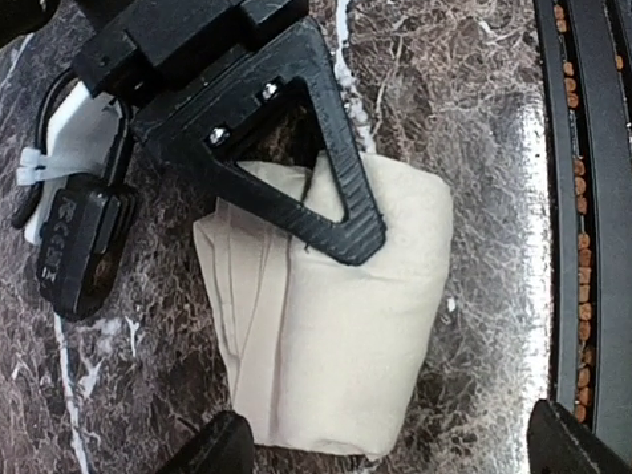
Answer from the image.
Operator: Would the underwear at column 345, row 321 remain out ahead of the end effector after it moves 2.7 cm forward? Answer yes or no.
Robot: Yes.
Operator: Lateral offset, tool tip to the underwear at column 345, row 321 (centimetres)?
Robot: 1.4 cm left.
